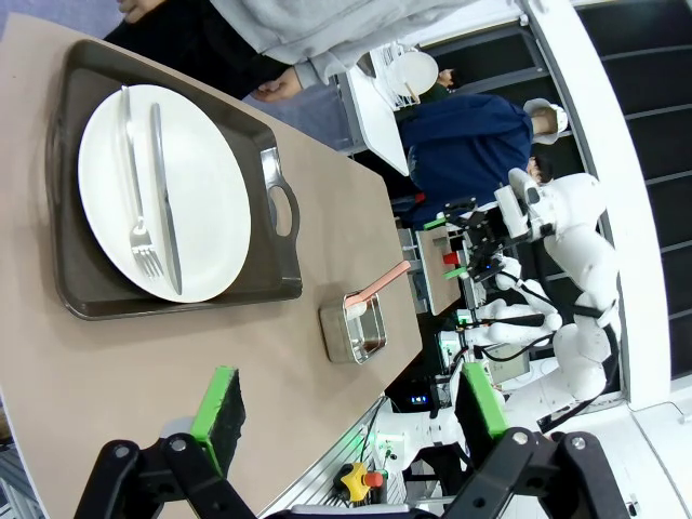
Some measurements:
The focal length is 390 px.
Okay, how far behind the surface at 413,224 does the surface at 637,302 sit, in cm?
Approximately 134.6 cm

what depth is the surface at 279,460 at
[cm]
Approximately 49.0 cm

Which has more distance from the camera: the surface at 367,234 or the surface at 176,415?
The surface at 367,234

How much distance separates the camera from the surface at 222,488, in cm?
Approximately 8.6 cm

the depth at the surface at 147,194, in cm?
Approximately 37.4 cm

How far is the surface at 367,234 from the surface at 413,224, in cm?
Approximately 112.1 cm

